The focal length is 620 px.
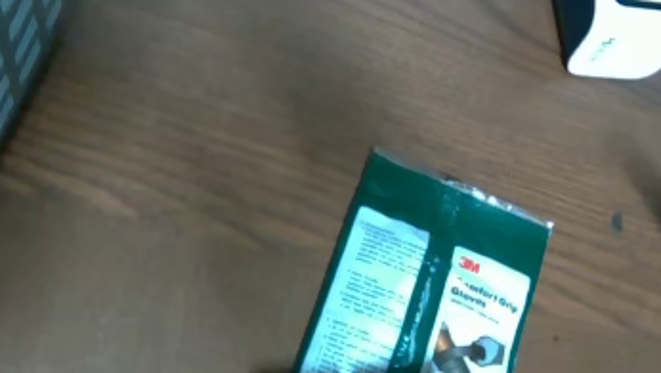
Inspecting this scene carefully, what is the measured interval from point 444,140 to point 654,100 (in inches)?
7.97

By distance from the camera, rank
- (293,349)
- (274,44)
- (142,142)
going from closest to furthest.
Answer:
(293,349), (142,142), (274,44)

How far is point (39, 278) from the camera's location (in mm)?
366

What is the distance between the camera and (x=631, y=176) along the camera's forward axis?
18.96 inches

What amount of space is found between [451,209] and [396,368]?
11.9 centimetres

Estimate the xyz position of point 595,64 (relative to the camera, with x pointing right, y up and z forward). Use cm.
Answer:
(21.1, 9.7, 49.1)

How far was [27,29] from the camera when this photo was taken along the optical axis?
0.342 metres

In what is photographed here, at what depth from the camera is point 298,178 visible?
1.385ft

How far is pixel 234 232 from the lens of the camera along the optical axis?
40.0 cm

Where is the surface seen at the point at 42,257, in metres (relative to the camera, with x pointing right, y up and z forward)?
(-0.169, -0.042, 0.371)

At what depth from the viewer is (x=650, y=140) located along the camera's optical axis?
49.8cm

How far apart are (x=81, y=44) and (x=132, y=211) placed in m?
0.121

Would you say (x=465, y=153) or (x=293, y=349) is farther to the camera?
(x=465, y=153)

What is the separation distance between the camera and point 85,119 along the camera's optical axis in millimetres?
407

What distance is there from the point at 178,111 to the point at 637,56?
352 mm

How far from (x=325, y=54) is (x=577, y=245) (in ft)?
0.765

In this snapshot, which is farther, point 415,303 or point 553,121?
point 553,121

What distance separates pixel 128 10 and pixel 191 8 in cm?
4.2

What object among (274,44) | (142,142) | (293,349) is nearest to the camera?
(293,349)

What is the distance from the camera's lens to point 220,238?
0.396 m

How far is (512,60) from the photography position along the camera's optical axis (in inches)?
19.55

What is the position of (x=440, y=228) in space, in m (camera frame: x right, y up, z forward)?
(0.076, -0.029, 0.423)
